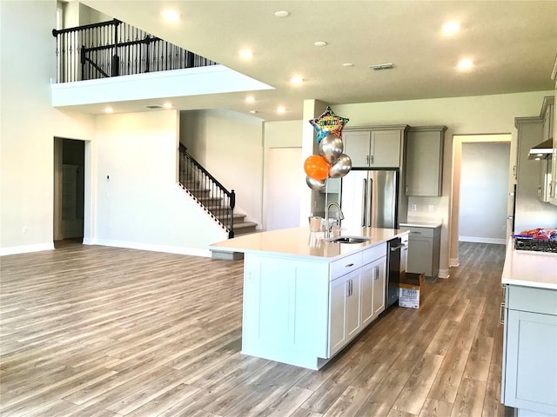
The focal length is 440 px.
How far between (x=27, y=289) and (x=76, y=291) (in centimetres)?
67

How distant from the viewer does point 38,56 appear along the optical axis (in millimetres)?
8977

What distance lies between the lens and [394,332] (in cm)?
447

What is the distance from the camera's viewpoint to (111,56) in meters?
10.2

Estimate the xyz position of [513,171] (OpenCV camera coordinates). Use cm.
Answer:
(340, -53, 637)

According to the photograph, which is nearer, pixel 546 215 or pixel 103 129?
pixel 546 215

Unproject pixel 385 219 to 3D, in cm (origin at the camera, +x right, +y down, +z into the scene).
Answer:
(169, 17, 694)

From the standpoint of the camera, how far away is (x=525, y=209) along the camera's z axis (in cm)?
526

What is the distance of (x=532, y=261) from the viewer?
3.23 meters

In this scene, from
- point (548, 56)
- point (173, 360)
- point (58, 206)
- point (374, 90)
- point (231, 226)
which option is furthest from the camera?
point (58, 206)

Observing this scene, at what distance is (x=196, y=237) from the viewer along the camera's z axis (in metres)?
9.00

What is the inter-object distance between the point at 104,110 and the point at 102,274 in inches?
159

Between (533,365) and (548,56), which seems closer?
(533,365)

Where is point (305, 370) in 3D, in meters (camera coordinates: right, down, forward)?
(0.21, 1.28, 3.48)

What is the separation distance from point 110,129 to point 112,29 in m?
2.47

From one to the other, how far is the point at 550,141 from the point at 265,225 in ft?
23.2

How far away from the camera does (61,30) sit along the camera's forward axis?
930 cm

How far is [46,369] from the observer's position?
3.41m

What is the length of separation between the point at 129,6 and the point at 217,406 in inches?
125

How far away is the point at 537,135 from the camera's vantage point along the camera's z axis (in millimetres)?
5207

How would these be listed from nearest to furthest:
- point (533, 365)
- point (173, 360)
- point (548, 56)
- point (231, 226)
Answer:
point (533, 365) < point (173, 360) < point (548, 56) < point (231, 226)

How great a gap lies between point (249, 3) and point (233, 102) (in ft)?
13.8

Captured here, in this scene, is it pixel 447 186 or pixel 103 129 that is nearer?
pixel 447 186
